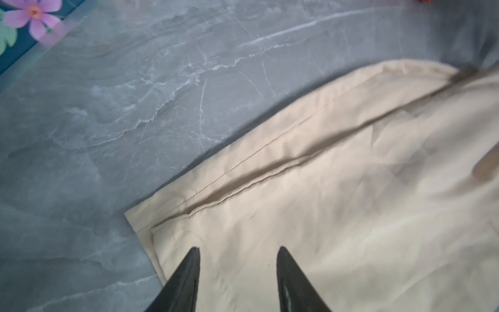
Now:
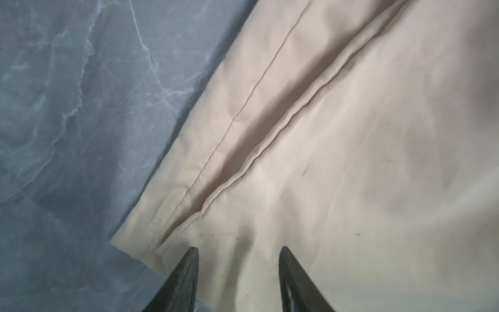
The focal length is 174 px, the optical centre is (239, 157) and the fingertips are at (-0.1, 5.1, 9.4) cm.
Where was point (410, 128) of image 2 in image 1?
[307, 214]
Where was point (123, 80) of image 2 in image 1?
[182, 119]
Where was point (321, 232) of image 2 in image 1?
[249, 256]
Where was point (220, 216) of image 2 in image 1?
[198, 222]
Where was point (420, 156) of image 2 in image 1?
[308, 231]
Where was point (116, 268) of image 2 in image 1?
[119, 222]
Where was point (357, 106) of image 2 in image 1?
[283, 193]
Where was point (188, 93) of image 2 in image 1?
[213, 141]
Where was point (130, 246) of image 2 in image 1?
[135, 221]
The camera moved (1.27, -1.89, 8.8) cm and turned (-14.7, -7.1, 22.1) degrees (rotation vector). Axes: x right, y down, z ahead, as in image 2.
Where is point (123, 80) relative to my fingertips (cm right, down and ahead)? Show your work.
In image 1: (182, 119)
Lens distortion: small
Corrected for the turn = (182, 119) rotated by (14.7, 7.1, -22.1) degrees = (182, 94)
Disparity in x = 182 - 123 = 59 px
Pixels from centre = 182 - 239 = -57 px
Depth = (focal length * move right - pixels from centre * move ahead) / disparity = (174 * 1.27 - (-57) * 8.8) / 59 = (220.98 - (-501.6)) / 59 = 722.58 / 59 = 12.2 cm
Right of the camera ~ -8.1 cm
Down from the camera ~ -5.1 cm
From the fingertips = (right, down, depth) - fingertips = (-8.1, -5.1, 12.2) - (-0.1, 5.1, 9.4) = (-8.0, -10.2, 2.8) cm
Would closing now pinch that exact spot? no
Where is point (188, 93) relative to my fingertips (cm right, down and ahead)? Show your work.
In image 1: (213, 141)
Lens distortion: small
Corrected for the turn = (213, 141) rotated by (14.7, 7.1, -22.1) degrees = (221, 103)
Disparity in x = 221 - 188 = 33 px
Pixels from centre = 221 - 239 = -18 px
Depth = (focal length * move right - pixels from centre * move ahead) / disparity = (174 * 1.27 - (-18) * 8.8) / 33 = (220.98 - (-158.4)) / 33 = 379.38 / 33 = 11.5 cm
Right of the camera ~ -3.4 cm
Down from the camera ~ -4.0 cm
From the fingertips = (right, down, depth) - fingertips = (-3.4, -4.0, 11.5) - (-0.1, 5.1, 9.4) = (-3.3, -9.1, 2.1) cm
Would closing now pinch that exact spot? no
